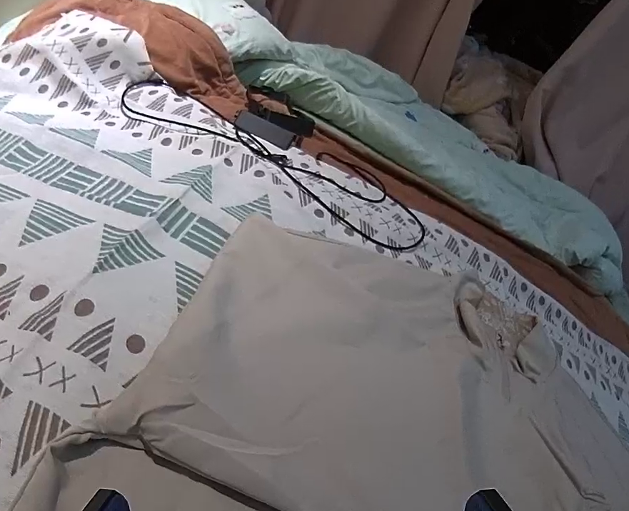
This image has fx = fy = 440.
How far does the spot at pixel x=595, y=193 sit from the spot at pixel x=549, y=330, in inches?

37

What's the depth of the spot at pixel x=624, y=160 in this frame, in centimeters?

123

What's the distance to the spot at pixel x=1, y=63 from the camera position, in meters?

0.47

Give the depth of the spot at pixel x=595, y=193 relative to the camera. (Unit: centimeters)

128

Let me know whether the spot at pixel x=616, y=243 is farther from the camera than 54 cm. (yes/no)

yes

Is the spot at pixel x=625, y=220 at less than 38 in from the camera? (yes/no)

no

